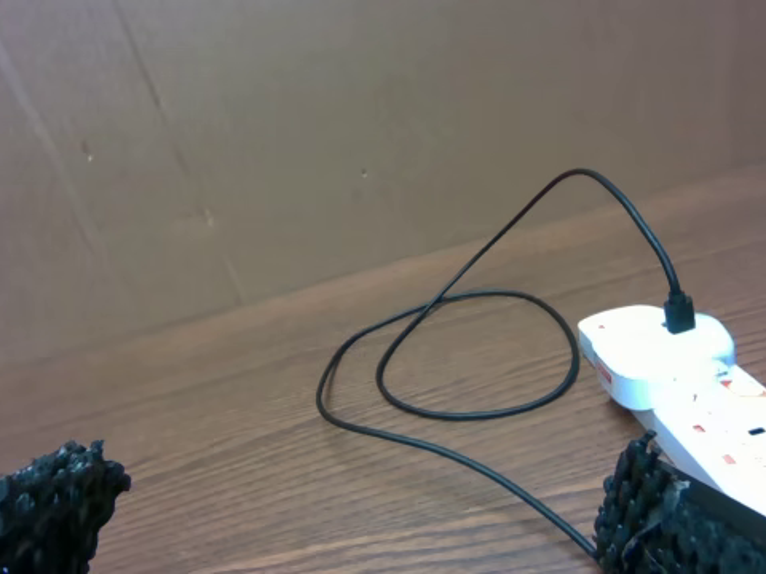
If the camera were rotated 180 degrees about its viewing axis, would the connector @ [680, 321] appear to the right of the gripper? no
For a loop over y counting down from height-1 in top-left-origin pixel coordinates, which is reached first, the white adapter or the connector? the white adapter
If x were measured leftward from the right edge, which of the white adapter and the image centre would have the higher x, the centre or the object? the centre
